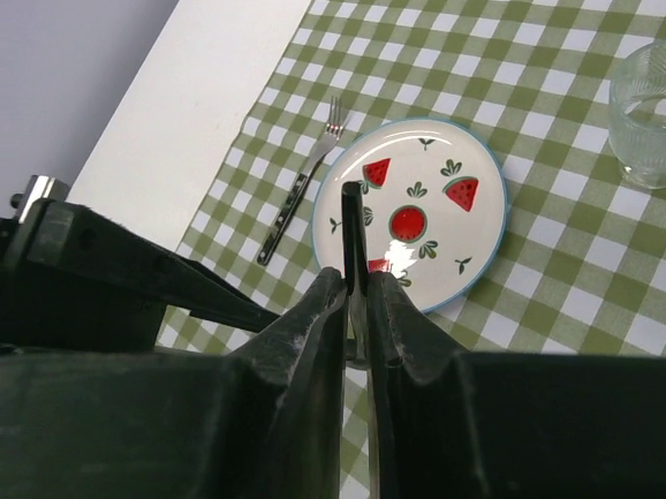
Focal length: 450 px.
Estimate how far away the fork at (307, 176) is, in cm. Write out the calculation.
Physical size ≈ 21.0 cm
Endpoints: (266, 265), (341, 106)
Size in pixels = √((341 − 266)² + (265 − 106)²) = 176 px
Distance = focal length × physical size ÷ size in pixels = 450 × 21.0 ÷ 176 = 53.7 cm
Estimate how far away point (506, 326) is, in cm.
38.9
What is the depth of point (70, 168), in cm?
79.5
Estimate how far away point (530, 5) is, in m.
0.47
